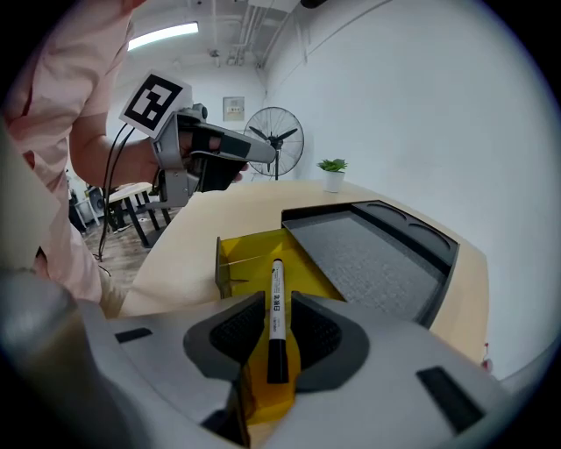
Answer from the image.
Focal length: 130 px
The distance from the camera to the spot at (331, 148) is 947 millimetres.
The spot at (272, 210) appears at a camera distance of 390 millimetres.
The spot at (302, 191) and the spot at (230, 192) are 322 millimetres apart.
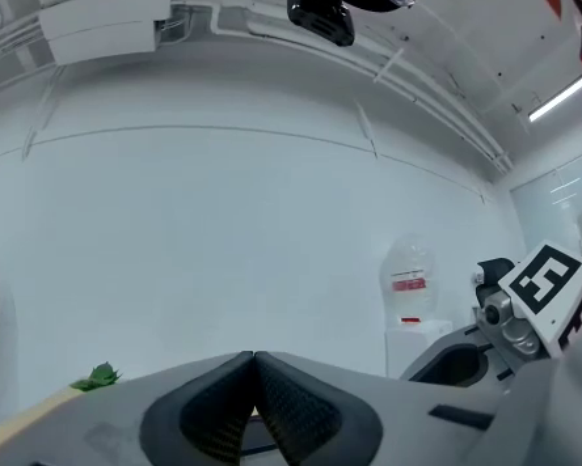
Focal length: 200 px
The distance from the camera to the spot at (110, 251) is 645 millimetres.
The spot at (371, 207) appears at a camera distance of 1344 millimetres.
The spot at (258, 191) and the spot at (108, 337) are 1008 millimetres apart.
